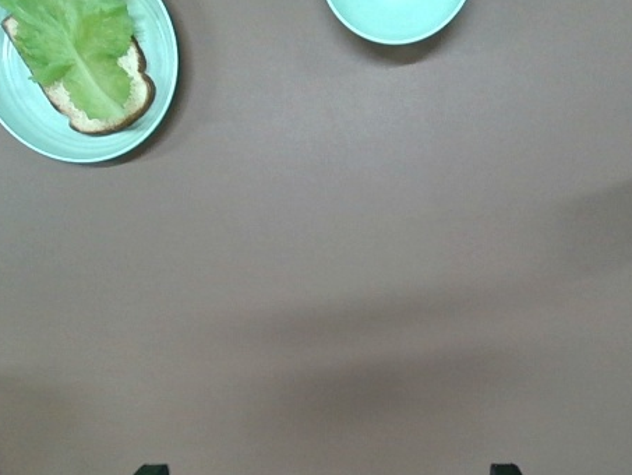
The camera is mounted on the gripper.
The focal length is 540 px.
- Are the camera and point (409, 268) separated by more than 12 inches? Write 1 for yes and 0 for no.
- 1
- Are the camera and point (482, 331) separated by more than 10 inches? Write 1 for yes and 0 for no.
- 1
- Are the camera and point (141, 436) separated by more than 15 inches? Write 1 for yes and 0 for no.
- 1
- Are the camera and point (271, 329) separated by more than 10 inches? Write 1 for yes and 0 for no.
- 1
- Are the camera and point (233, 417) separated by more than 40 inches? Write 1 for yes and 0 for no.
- 0
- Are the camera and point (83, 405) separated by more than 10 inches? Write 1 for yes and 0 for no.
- 1
